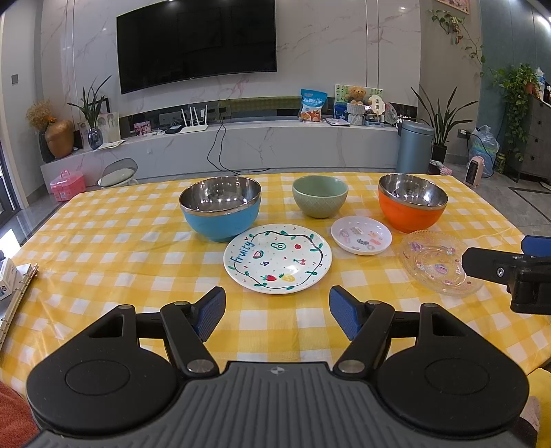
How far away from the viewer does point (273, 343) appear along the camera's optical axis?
9.91 inches

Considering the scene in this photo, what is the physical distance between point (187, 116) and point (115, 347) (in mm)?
2054

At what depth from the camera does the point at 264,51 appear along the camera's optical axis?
4.895ft

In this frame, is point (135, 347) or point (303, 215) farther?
point (303, 215)

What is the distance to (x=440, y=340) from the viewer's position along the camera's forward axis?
6.3cm

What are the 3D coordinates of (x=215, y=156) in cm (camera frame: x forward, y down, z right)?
(175.9, -52.2, -43.7)

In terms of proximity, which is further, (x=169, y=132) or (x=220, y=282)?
(x=169, y=132)

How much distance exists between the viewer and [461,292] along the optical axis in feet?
0.938

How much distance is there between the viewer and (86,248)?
1.292ft

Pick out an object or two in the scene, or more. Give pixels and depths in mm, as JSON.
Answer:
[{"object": "yellow-checked tabletop", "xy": [114, 248], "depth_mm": 393}, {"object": "round white fruit-painted plate", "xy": [277, 263], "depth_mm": 352}]

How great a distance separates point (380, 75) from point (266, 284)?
81.06 inches

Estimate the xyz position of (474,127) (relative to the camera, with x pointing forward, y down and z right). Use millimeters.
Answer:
(1856, -1028, 1998)

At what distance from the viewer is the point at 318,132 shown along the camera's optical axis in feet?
5.571

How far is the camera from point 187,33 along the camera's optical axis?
136.6 cm

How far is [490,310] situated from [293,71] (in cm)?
192.7

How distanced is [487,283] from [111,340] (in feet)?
1.463

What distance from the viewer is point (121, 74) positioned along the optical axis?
1.474 m

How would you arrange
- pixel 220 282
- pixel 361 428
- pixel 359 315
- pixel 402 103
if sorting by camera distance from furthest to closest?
pixel 402 103, pixel 220 282, pixel 359 315, pixel 361 428
